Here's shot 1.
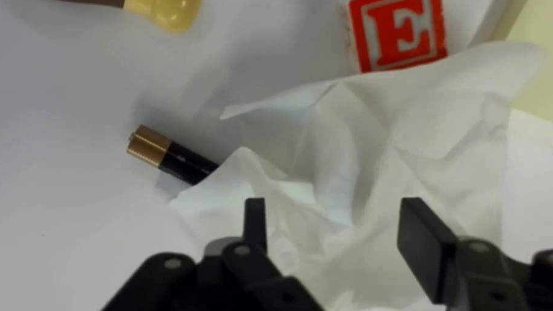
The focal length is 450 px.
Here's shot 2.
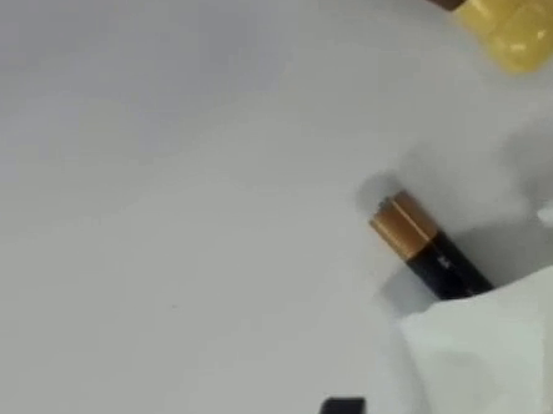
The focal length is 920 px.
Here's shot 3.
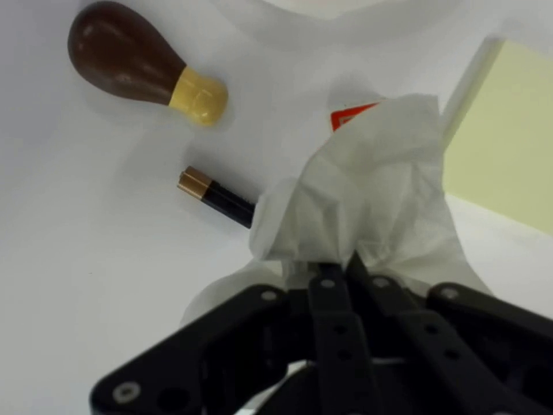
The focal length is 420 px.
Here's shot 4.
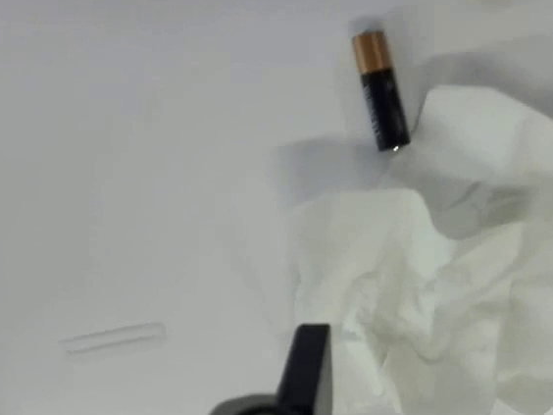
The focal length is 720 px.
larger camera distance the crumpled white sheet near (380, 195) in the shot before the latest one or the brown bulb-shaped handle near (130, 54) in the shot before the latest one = the brown bulb-shaped handle
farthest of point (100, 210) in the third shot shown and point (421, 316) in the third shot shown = point (100, 210) in the third shot shown
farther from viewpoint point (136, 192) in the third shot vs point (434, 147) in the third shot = point (136, 192) in the third shot
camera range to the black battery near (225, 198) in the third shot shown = 23 cm
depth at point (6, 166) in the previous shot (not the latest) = 24 cm
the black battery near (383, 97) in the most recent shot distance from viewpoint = 30 cm
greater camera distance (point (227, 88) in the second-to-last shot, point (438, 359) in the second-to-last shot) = point (227, 88) in the second-to-last shot
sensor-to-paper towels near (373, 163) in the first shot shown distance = 17 cm
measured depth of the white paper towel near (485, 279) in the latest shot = 29 cm
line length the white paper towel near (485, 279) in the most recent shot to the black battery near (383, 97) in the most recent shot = 9 cm
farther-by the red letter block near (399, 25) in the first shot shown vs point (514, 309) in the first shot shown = 6 cm
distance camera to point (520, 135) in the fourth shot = 28 cm
